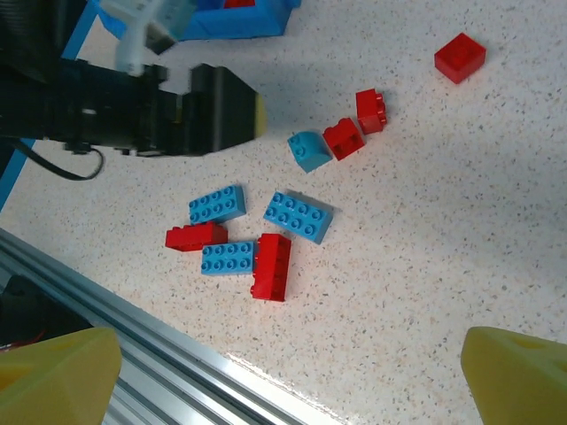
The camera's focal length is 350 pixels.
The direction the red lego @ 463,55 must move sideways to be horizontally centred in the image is left.
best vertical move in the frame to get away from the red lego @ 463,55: down
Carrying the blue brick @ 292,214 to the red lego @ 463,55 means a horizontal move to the right in the frame.
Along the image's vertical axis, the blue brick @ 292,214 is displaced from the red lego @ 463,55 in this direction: down.
